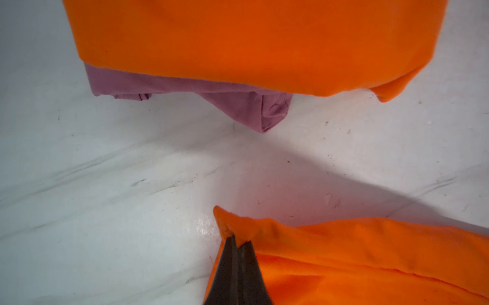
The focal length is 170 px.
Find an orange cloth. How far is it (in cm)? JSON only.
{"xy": [323, 48], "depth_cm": 8.1}
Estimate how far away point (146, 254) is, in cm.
17.4
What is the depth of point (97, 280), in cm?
18.0
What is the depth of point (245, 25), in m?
0.074
